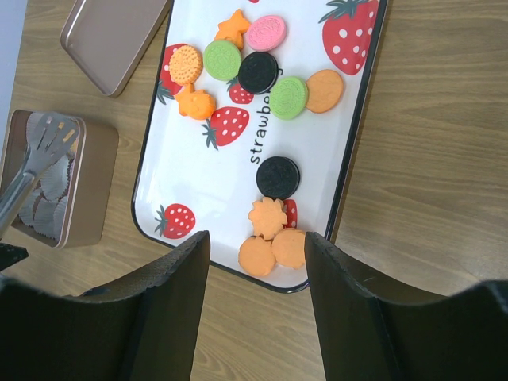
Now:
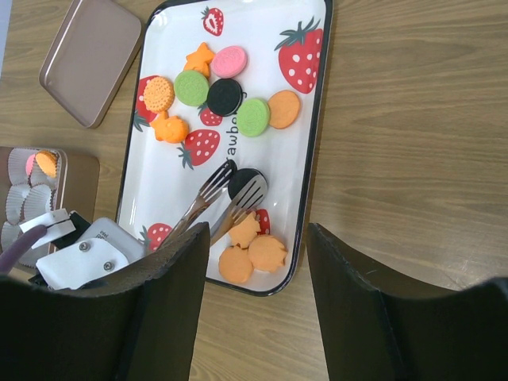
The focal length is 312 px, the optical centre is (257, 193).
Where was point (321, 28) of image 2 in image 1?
[375, 0]
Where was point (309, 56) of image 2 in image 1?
[359, 32]
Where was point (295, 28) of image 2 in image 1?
[345, 0]
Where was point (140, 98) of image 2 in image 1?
[165, 68]
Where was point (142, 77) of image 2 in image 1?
[169, 45]
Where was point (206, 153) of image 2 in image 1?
[233, 133]
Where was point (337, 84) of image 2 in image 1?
[388, 67]
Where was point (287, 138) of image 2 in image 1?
[325, 124]
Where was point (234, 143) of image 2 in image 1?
[265, 124]
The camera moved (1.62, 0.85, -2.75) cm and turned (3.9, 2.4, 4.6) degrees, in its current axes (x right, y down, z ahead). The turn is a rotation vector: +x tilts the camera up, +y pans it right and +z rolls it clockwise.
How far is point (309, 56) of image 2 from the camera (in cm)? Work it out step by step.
Match in image 1: (359, 32)
Lens distortion: small
With the camera's turn undone = (359, 32) rotated by (-3.9, -2.4, -4.6) degrees = (330, 53)
Disparity in x = 330 − 309 = 21 px
Pixels from centre = 330 − 257 = 73 px
Depth = (focal length × move right − pixels from centre × move ahead) ÷ disparity = (312 × 1.62 − 73 × (-2.75)) ÷ 21 = (505.44 − (-200.75)) ÷ 21 = 706.19 ÷ 21 = 33.6 cm
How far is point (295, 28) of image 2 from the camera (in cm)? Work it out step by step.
Match in image 1: (345, 0)
Lens distortion: small
With the camera's turn undone = (345, 0) rotated by (-3.9, -2.4, -4.6) degrees = (314, 24)
Disparity in x = 314 − 295 = 19 px
Pixels from centre = 314 − 257 = 57 px
Depth = (focal length × move right − pixels from centre × move ahead) ÷ disparity = (312 × 1.62 − 57 × (-2.75)) ÷ 19 = (505.44 − (-156.75)) ÷ 19 = 662.19 ÷ 19 = 34.9 cm
